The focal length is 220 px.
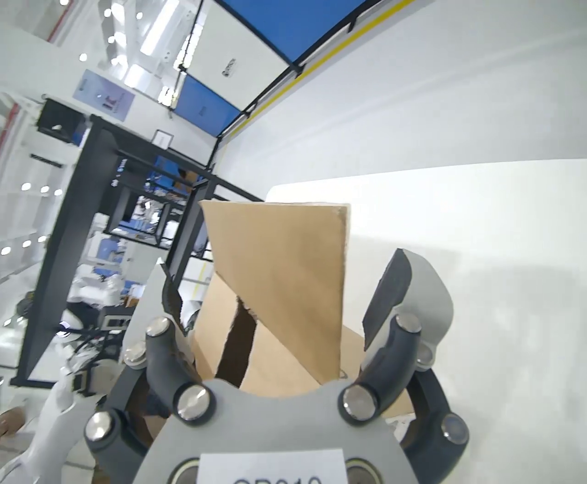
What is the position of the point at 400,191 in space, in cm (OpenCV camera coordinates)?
(17.0, -7.1, 32.3)

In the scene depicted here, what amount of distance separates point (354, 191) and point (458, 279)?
223mm

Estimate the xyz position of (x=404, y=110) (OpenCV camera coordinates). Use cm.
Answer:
(64.9, -70.7, 115.7)

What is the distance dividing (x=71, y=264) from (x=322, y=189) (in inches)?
33.63

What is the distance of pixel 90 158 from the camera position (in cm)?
55.9

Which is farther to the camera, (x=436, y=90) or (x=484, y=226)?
(x=436, y=90)

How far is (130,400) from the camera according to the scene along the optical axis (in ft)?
0.222

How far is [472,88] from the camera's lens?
2.934ft

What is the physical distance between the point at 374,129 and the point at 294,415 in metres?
1.518

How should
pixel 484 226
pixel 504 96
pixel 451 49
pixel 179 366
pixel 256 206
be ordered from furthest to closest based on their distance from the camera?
1. pixel 451 49
2. pixel 504 96
3. pixel 484 226
4. pixel 256 206
5. pixel 179 366

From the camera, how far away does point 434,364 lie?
226mm

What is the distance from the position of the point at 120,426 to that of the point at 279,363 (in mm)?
135

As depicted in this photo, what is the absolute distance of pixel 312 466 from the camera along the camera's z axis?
0.047m

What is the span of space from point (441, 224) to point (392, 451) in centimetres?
27.9

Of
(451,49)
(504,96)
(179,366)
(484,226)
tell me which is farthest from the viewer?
(451,49)

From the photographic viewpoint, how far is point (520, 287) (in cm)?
18.8

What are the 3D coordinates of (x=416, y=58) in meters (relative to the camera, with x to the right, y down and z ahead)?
(0.758, -1.052, 1.184)

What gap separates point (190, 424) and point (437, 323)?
8.0cm

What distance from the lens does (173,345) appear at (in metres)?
0.074

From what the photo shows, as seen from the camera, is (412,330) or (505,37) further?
(505,37)

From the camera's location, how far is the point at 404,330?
0.224 feet

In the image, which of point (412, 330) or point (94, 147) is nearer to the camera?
point (412, 330)

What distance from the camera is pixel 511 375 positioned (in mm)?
174
